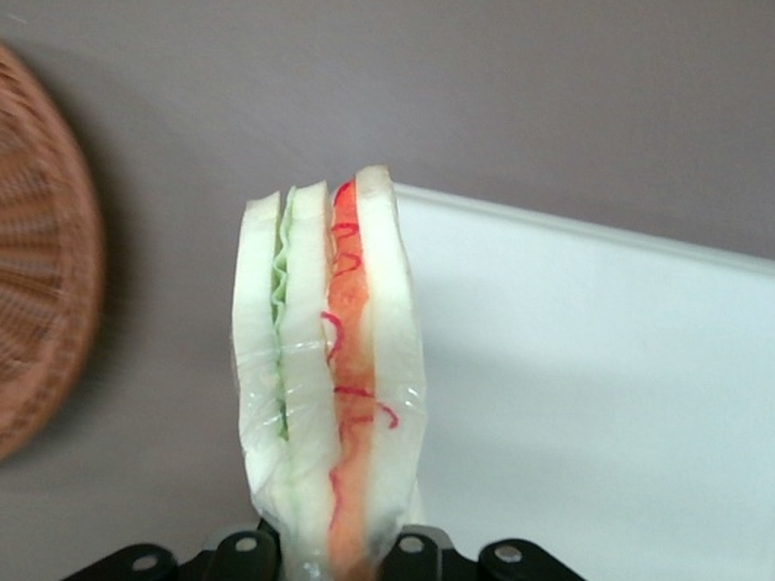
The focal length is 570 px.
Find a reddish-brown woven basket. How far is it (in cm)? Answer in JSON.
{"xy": [2, 212], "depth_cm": 34.8}
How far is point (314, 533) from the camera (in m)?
0.120
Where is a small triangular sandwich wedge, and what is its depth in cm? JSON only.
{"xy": [326, 324], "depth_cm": 13.6}
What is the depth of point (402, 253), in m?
0.146
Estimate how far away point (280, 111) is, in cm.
35.6
